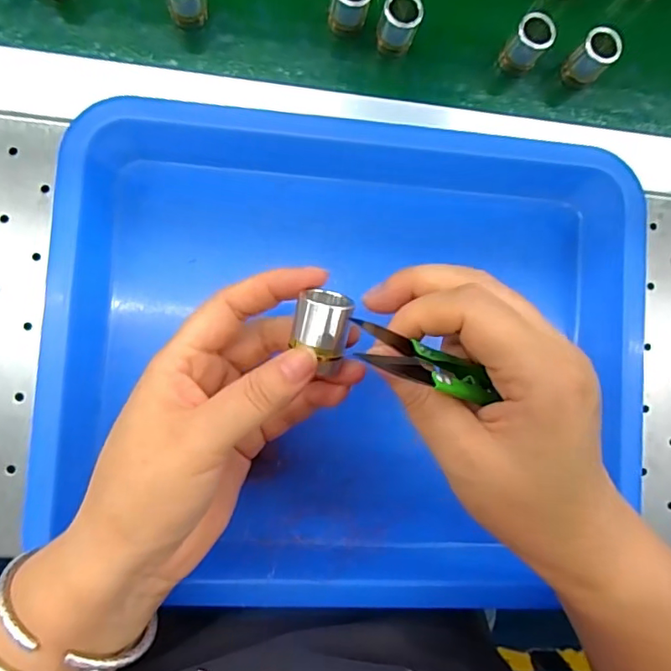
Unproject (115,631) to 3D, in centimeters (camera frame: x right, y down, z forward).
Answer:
(-8.7, 11.6, 20.2)

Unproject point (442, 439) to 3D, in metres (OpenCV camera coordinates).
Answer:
(0.039, 0.038, 0.189)

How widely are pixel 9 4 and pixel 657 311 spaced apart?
442 mm

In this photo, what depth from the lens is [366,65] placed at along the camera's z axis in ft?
1.103

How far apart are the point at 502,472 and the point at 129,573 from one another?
14.0 cm

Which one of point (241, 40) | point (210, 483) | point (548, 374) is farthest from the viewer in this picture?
point (241, 40)

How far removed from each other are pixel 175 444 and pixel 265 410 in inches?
1.35

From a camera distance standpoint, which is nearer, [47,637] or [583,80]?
[47,637]

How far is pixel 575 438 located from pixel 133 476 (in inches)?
6.04

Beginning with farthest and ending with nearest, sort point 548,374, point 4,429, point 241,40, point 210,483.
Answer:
point 241,40 → point 4,429 → point 210,483 → point 548,374

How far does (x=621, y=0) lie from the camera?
0.373 m

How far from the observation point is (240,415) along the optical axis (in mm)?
189

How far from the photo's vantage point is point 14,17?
295mm

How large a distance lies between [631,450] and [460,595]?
0.126m

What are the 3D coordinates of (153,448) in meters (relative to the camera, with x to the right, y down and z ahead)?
(-0.066, 0.041, 0.184)

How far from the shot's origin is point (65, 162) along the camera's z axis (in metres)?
0.259

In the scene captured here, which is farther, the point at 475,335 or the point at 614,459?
the point at 614,459

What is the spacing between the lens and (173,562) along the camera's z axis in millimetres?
203

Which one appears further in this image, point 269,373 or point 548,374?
point 269,373

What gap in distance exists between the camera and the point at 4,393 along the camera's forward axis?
28.1cm

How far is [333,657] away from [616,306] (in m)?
0.240

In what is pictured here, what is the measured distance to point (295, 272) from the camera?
21.1cm

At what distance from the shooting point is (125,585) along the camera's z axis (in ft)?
0.628
